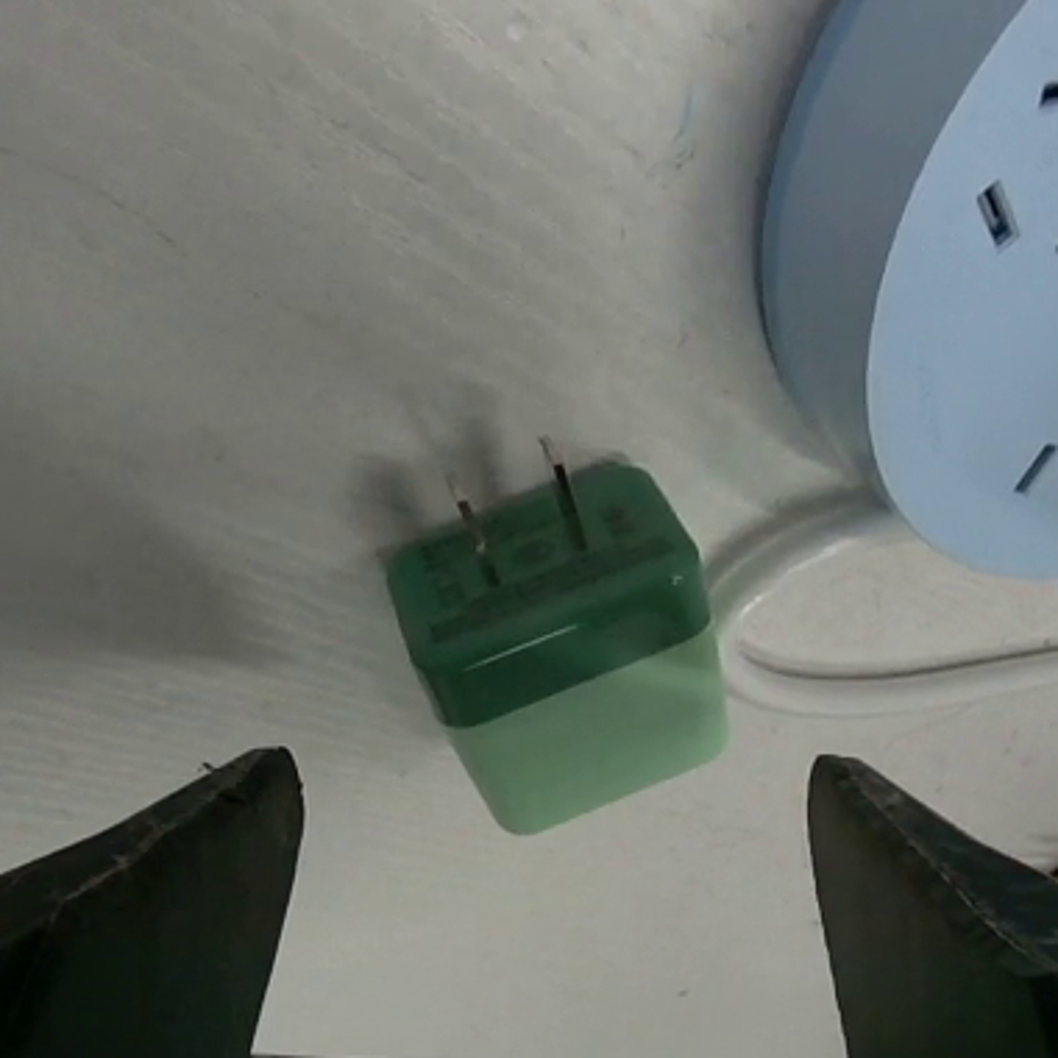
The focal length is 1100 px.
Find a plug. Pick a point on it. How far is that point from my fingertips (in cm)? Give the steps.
Where the fingertips would meet: pixel (549, 779), depth ≈ 14.9 cm
Plug: pixel (558, 625), depth ≈ 14.3 cm
Forward = object depth − fingertip depth = 14.3 − 14.9 = -0.6 cm
Right of the fingertips ≈ 0.1 cm
Down from the fingertips ≈ -2.1 cm
Total distance = √(forward² + right² + down²) = √((-0.6)² + 0.1² + (-2.1)²) = 2.2 cm
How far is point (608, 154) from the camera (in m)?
0.130
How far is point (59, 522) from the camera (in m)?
0.139
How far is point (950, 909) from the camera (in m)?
0.090
